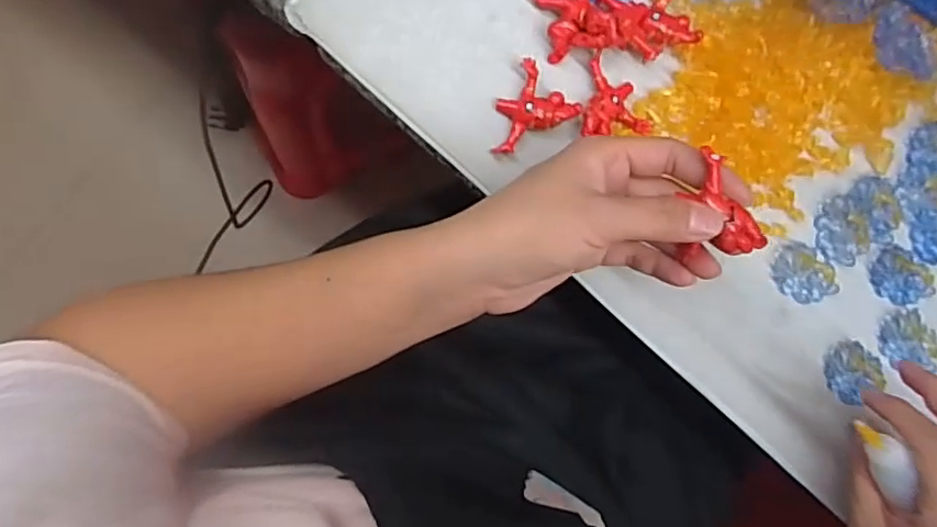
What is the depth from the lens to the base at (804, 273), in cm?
35.5
